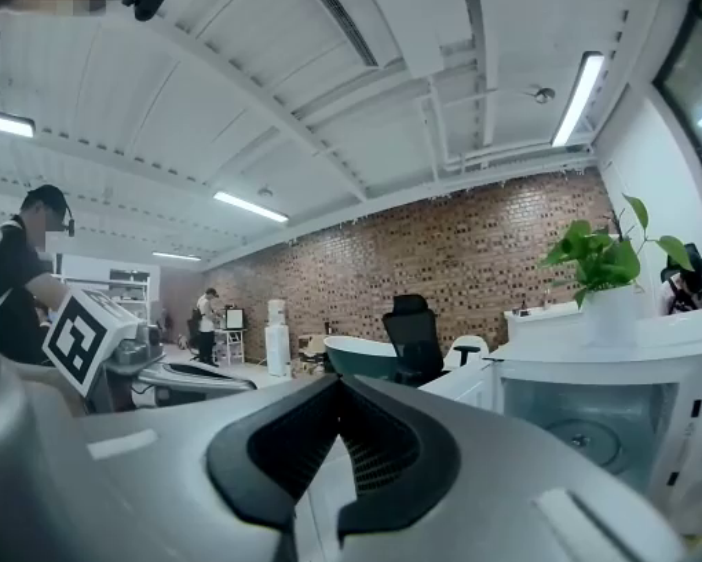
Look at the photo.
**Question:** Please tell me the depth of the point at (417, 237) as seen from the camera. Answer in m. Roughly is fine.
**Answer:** 2.7 metres, roughly.

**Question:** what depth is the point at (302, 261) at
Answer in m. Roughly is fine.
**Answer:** Estimated at 3.7 metres.

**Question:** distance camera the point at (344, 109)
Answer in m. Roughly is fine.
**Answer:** Maybe 1.7 metres.

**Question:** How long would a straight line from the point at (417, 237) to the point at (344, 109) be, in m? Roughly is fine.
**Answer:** Somewhere around 1.8 metres.

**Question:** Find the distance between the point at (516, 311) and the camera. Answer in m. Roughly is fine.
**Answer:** Depth: 1.9 metres.

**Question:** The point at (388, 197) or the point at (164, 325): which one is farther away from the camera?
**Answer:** The point at (164, 325) is the farther one.

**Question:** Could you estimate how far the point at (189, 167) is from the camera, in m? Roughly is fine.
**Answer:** The point at (189, 167) sits about 2.0 metres away.

